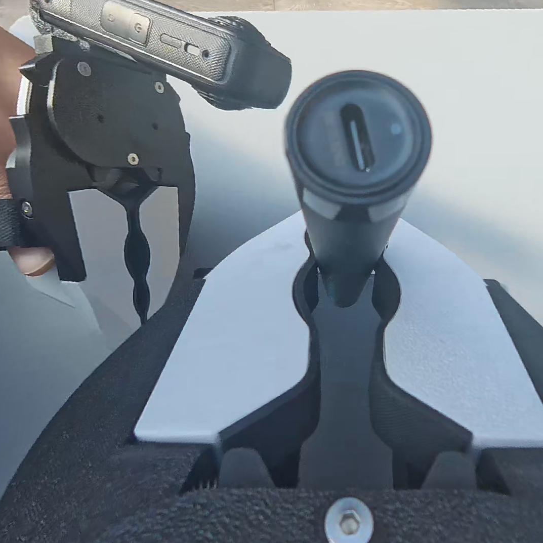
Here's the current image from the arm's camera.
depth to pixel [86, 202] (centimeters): 20.0
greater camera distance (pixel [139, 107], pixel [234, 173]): pixel [234, 173]
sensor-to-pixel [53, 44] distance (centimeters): 18.1
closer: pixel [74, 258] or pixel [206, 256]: pixel [74, 258]
